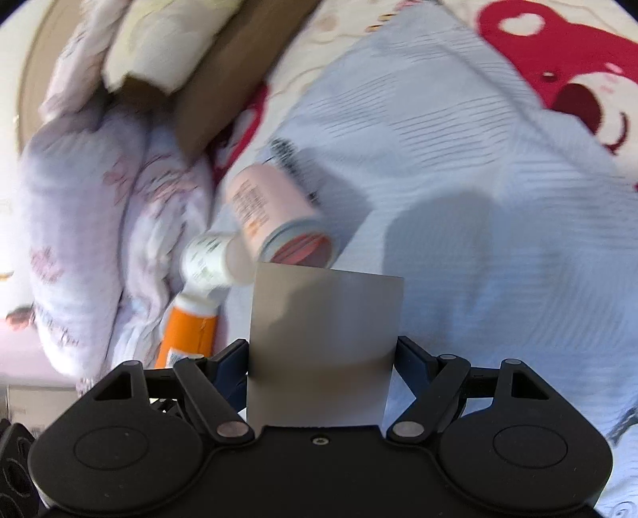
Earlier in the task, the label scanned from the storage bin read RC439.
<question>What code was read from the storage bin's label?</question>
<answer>The storage bin's label read RC439.</answer>
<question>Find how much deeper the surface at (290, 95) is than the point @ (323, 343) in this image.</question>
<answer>~22 cm</answer>
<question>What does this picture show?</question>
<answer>A black gripper holds a plain pale, flat-faced object over a bed-like surface covered in light blue fabric, with a few small containers nearby.</answer>
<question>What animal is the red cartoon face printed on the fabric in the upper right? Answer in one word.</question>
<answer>Bear</answer>
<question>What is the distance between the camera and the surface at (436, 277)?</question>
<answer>~17 cm</answer>
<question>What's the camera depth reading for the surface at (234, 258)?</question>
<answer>~27 cm</answer>
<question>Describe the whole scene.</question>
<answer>A black two-fingered gripper at the bottom of the view is holding a plain beige-grey object above rumpled light blue fabric. To the left of the fabric are a pink can-like container, a small white container and an orange bottle with a white cap, next to some puffy, pale patterned fabric. Cream fabric with a red cartoon print shows in the upper right.</answer>
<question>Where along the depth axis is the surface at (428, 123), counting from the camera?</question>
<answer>~18 cm</answer>
